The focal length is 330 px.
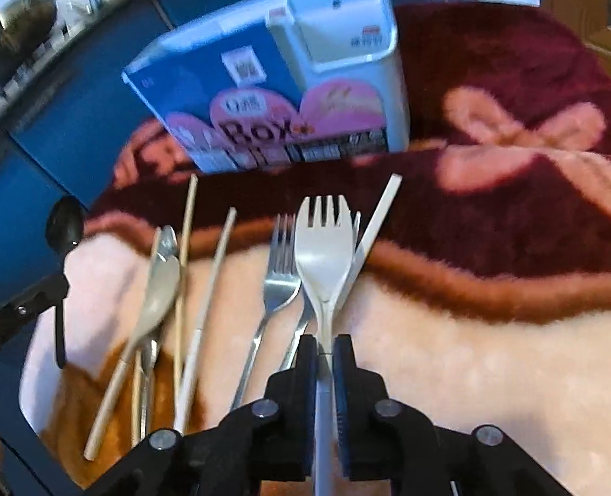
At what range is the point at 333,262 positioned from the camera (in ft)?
0.46

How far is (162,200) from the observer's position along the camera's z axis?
279 millimetres

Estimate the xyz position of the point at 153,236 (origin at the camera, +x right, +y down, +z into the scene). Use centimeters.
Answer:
(-12.6, -1.0, 25.5)

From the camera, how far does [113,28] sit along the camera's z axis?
44.1 cm

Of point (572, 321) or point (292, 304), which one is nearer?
point (572, 321)

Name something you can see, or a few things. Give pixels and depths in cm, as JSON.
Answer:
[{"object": "metal fork", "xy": [281, 275], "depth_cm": 18.7}, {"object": "metal spoon", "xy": [167, 240], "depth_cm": 23.8}, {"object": "white strip", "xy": [378, 224], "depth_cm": 17.7}, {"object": "beige spoon", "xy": [159, 296], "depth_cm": 20.1}, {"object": "box", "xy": [278, 86], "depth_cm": 17.7}, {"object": "wooden chopstick", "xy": [180, 314], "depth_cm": 19.8}]

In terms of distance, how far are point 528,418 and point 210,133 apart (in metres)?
0.26

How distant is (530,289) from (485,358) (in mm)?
41

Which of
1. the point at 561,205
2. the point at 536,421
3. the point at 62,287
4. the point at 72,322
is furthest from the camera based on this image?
the point at 72,322

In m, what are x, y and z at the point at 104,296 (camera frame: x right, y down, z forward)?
(-0.175, 0.040, 0.246)

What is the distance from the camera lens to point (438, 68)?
0.25 m

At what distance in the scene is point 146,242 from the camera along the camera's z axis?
0.26 meters

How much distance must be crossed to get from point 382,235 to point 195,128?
15.4 centimetres

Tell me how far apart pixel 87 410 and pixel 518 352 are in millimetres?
285

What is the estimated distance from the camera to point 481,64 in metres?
0.23

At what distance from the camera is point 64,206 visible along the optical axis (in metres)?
0.18

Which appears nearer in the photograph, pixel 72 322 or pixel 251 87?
pixel 251 87

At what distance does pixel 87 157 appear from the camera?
54.8 cm
